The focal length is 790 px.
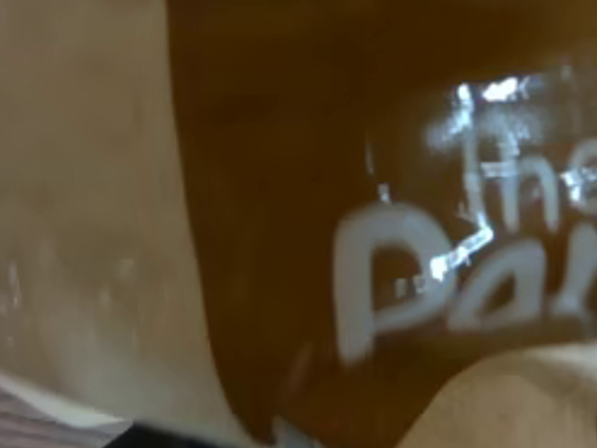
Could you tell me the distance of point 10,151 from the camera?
0.305ft

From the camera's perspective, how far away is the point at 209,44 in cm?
8.3

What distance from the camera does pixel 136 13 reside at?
83 mm

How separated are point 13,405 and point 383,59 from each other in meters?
0.079

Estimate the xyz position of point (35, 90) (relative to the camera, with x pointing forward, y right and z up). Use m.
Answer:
(0.089, -0.027, 0.014)

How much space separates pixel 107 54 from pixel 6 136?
1.6cm

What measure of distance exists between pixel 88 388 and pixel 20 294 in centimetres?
1.5

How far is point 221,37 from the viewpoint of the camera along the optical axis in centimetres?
8.2

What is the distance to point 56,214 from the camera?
9.6cm

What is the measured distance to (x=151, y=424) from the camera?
0.087m

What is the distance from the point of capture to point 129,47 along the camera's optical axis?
85 mm

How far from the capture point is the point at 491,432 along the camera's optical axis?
0.328 ft

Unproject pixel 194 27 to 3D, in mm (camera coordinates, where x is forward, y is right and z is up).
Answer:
(82, -10, 20)

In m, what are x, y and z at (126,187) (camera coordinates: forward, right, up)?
(0.092, -0.019, 0.004)

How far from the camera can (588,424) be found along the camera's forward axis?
0.100 m
